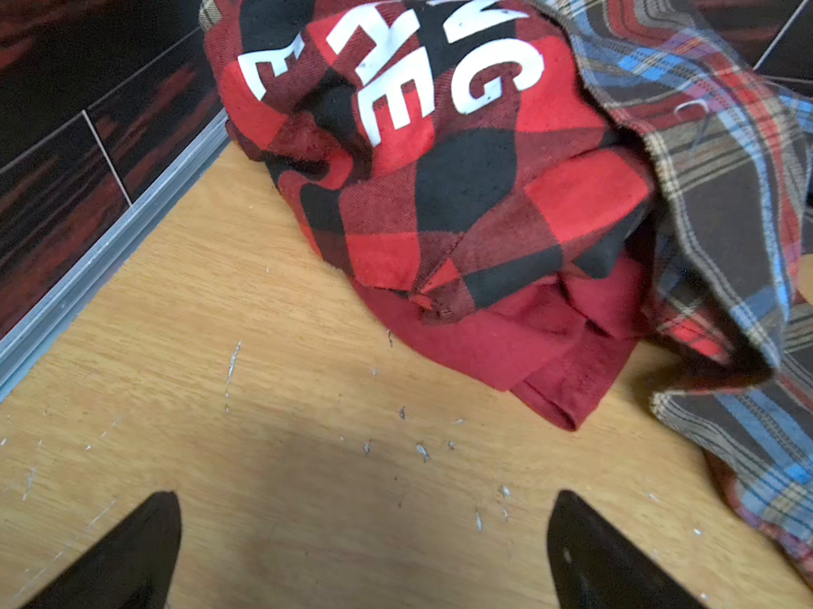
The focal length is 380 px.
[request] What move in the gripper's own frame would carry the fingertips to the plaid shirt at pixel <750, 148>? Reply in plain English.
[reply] About 16.2 cm to the right, 6.7 cm up and 9.8 cm forward.
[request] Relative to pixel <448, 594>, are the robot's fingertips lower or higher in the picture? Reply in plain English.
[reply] The robot's fingertips are higher in the picture.
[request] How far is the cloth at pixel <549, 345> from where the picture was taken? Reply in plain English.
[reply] Estimated at 17.6 cm.
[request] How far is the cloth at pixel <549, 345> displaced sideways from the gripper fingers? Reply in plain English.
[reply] Looks like 9.3 cm to the right.
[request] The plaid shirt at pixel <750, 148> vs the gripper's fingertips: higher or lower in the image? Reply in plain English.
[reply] The plaid shirt at pixel <750, 148> is higher in the image.
